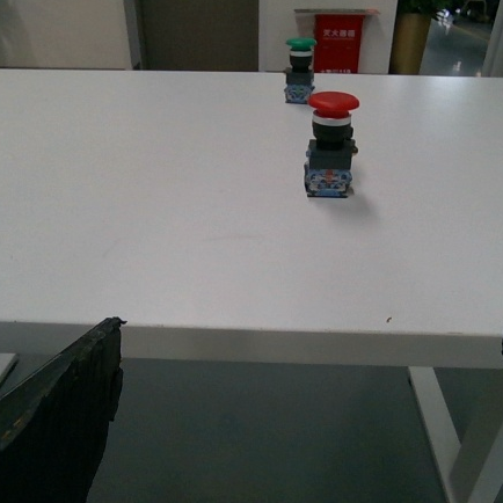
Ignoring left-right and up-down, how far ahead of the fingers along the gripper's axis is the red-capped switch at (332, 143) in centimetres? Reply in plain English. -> 25.9 centimetres along the approach axis.
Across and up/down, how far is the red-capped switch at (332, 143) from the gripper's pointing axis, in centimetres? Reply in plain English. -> Shift 3.9 centimetres right and 4.7 centimetres down.
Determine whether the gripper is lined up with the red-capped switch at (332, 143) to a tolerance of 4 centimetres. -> no
